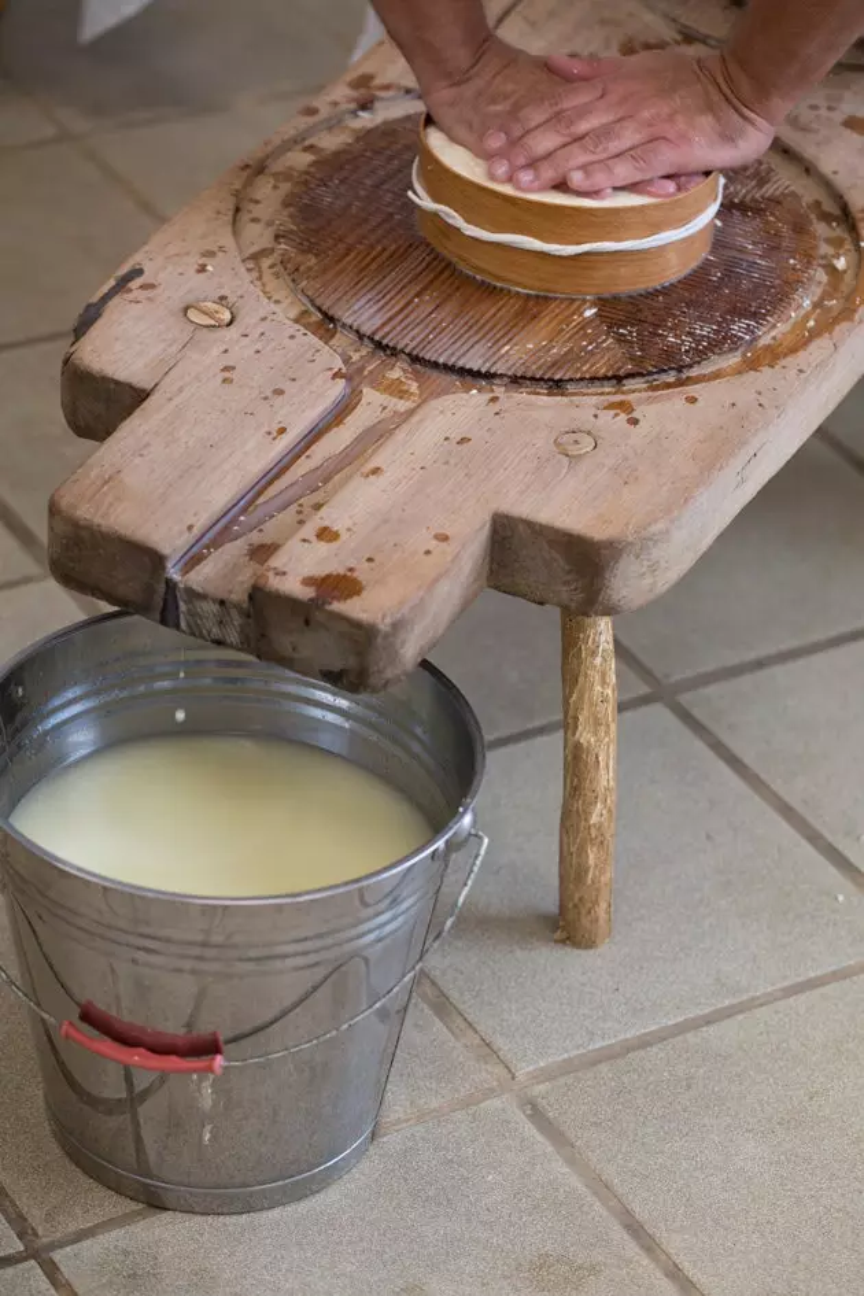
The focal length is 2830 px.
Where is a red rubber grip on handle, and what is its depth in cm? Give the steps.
Pixel: (141, 1055)
Opposite edges: (61, 1037), (221, 1073)
Span in pixels = sqrt((221 - 61)^2 + (1073 - 1037)^2) = 164 px
Physical span ≈ 8.9 cm
Distance from the camera = focal length * physical span / span in pixels = 2830 * 8.9 / 164 = 153.6 cm
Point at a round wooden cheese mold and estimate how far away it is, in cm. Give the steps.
Pixel: (554, 228)
Opposite edges: (420, 206), (705, 255)
Span in pixels = sqrt((705 - 420)^2 + (255 - 206)^2) = 289 px
Physical span ≈ 17.4 cm
Distance from the camera = focal length * physical span / span in pixels = 2830 * 17.4 / 289 = 170.4 cm
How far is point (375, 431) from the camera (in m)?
1.603
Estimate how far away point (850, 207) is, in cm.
182.2
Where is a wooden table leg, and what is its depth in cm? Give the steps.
Pixel: (589, 779)
Opposite edges: (586, 946), (589, 617)
Span in pixels = sqrt((589 - 586)^2 + (946 - 617)^2) = 329 px
Physical span ≈ 20.7 cm
Distance from the camera = focal length * physical span / span in pixels = 2830 * 20.7 / 329 = 178.1 cm
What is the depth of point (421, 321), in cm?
168.1
